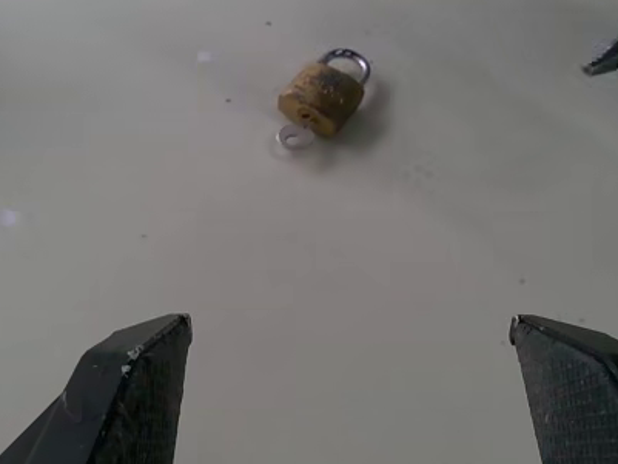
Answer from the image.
Estimate the true distance between pixel 282,171 and pixel 552,344. Answer in meters. Answer in JSON.

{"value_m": 0.134}

In three-dimensional space, how far apart are pixel 239,104 and pixel 56,444 in meters? Answer in JSON.

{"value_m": 0.177}

What is the distance between the camera and pixel 56,444 in meters? Answer in JSON.

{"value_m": 0.061}

What's the camera depth reading for pixel 239,104 in meters? Answer in JSON.

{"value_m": 0.225}

distance from pixel 583,404 to pixel 335,77 in meters? Answer in JSON.

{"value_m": 0.173}

How much distance separates the camera from pixel 335,77 in meters? Answer in JSON.

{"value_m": 0.230}

Which is nearer to the camera, would you say: pixel 282,171 or pixel 583,404? Answer in JSON.

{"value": "pixel 583,404"}

Can you tell how far pixel 93,415 is from the camera in meters? Answer in JSON.

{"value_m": 0.065}

